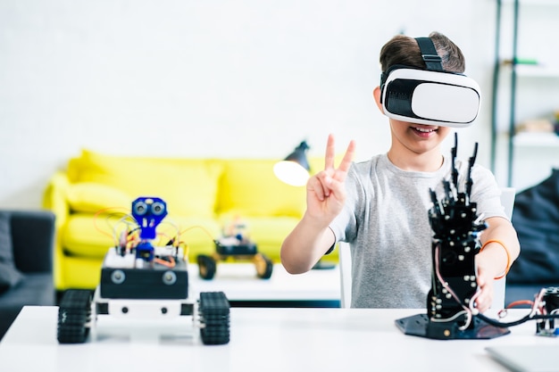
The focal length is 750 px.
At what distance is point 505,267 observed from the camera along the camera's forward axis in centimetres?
121

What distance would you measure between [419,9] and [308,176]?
3163 mm

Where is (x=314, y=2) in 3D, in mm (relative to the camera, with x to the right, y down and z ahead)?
(214, -1115, 4523)

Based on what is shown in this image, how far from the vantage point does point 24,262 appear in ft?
10.4

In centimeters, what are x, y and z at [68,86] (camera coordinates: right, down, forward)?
(-123, -58, 436)

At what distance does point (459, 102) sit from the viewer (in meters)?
1.10

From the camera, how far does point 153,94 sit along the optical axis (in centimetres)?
443

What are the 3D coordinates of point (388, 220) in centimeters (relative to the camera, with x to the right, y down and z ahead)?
(23, 7, 154)

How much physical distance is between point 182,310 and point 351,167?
685 millimetres

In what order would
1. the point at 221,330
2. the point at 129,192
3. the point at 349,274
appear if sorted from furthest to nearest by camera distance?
the point at 129,192, the point at 349,274, the point at 221,330

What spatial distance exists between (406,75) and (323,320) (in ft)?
1.29

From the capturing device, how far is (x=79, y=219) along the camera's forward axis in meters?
3.74

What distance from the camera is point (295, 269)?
138cm

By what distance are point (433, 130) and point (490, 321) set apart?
45cm

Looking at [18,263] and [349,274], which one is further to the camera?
[18,263]

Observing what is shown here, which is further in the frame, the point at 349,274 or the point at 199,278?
the point at 199,278

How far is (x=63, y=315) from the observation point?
997 millimetres

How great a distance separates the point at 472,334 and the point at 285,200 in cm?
311

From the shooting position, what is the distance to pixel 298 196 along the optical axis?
417 cm

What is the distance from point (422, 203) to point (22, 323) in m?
0.82

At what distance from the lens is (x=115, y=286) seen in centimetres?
102

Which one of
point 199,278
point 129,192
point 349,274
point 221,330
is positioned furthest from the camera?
point 129,192

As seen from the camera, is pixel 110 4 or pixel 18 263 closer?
pixel 18 263
